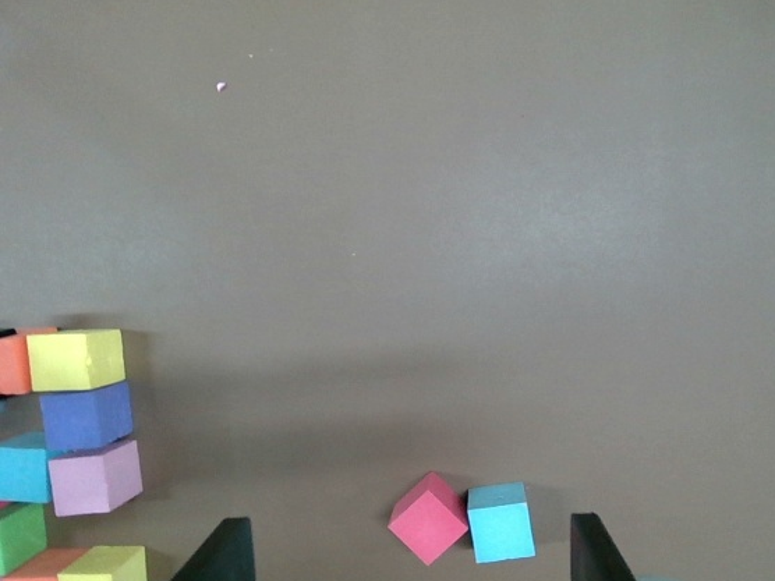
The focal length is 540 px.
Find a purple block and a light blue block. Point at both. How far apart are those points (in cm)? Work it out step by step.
Purple block: at (81, 420), depth ≈ 55.4 cm
Light blue block: at (499, 521), depth ≈ 55.1 cm
Difference in the image plane ≈ 44.5 cm
Depth difference = 55.4 - 55.1 = 0.3 cm
Distance = sqrt(difference in the image plane^2 + depth difference^2) = sqrt(44.5^2 + 0.3^2) = 44.5 cm
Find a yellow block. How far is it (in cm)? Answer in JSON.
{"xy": [109, 570], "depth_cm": 57.1}
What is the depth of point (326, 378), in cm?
60.1
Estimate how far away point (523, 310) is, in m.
0.59
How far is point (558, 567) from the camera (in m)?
0.61
